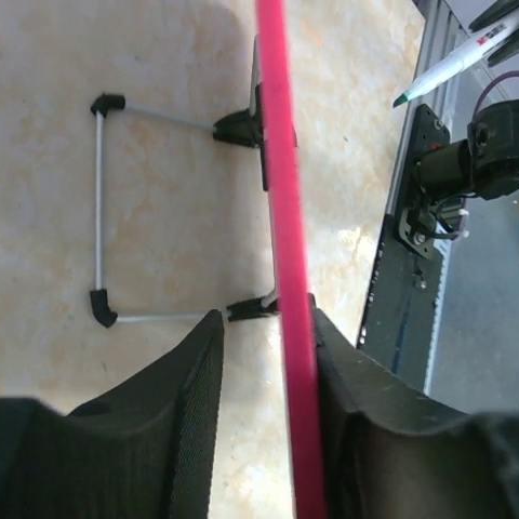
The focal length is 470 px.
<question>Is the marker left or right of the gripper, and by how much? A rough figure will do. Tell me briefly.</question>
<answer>4 in to the right, roughly.</answer>
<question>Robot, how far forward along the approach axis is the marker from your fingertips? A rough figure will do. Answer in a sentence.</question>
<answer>It's 5 in.</answer>
